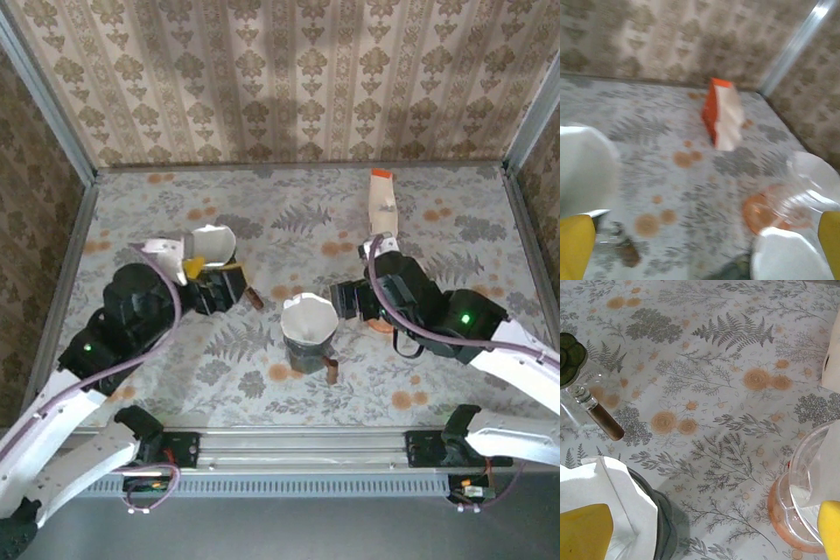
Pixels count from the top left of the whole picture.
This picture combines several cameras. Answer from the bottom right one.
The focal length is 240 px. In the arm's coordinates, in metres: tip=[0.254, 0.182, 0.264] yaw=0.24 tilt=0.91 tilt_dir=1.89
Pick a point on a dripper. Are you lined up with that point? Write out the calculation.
Dripper: pixel (658, 521)
Going straight down, the gripper lands at: (733, 535)
Error right in the picture ~ -0.046 m
Error up in the picture ~ 0.004 m
Picture right, in the arm's axes = (cos(yaw), sin(yaw)) = (cos(0.24), sin(0.24)) = (0.971, 0.238)
Picture up, in the arm's axes = (-sin(yaw), cos(yaw)) = (-0.238, 0.971)
Move = error right * picture right + error up * picture up = -0.046 * (0.971, 0.238) + 0.004 * (-0.238, 0.971) = (-0.046, -0.007) m
New position = tip + move = (0.254, 0.182) + (-0.046, -0.007) = (0.208, 0.175) m
Length of the move = sqrt((-0.046)**2 + (-0.007)**2) = 0.047 m
Lined up (within 0.02 m)? 0.047 >= 0.02, so no
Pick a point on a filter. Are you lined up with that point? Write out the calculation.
Filter: pixel (593, 496)
Going straight down, the gripper lands at: (733, 535)
Error right in the picture ~ -0.109 m
Error up in the picture ~ 0.026 m
Picture right, in the arm's axes = (cos(yaw), sin(yaw)) = (cos(0.24), sin(0.24)) = (0.971, 0.238)
Picture up, in the arm's axes = (-sin(yaw), cos(yaw)) = (-0.238, 0.971)
Move = error right * picture right + error up * picture up = -0.109 * (0.971, 0.238) + 0.026 * (-0.238, 0.971) = (-0.112, -0.001) m
New position = tip + move = (0.254, 0.182) + (-0.112, -0.001) = (0.142, 0.181) m
Length of the move = sqrt((-0.112)**2 + (-0.001)**2) = 0.112 m
Lined up (within 0.02 m)? 0.112 >= 0.02, so no
